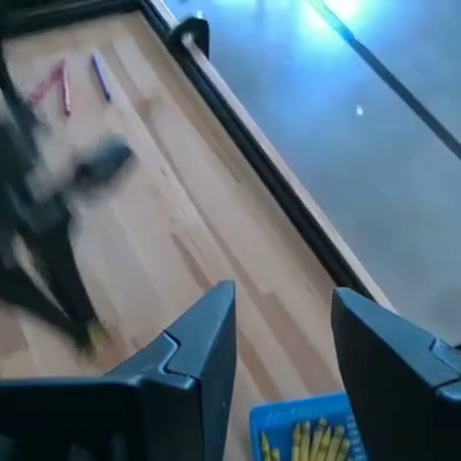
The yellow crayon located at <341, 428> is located 34.7 centimeters from the end effector's fingertips.
